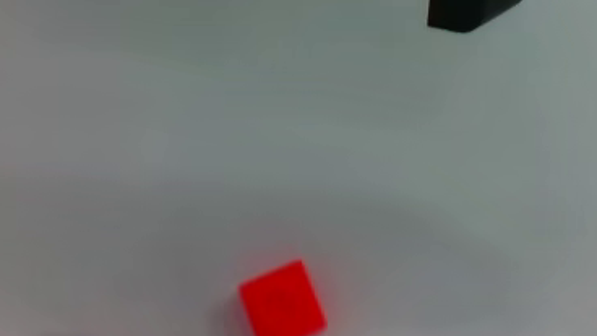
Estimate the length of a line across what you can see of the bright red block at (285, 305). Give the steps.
Real size ≈ 1.5 cm
Edges: (250, 320), (315, 294)
Size in pixels = √((315 − 250)² + (320 − 294)²) = 70 px
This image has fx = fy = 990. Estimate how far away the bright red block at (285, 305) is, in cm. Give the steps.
Distance from the camera = focal length × real size ÷ size in pixels = 990 × 1.5 ÷ 70 = 21.2 cm
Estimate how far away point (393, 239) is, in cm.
23.1
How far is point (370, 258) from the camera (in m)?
0.23
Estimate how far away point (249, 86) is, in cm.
24.2
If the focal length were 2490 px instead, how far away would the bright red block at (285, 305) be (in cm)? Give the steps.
Distance from the camera = focal length × real size ÷ size in pixels = 2490 × 1.5 ÷ 70 = 53.4 cm
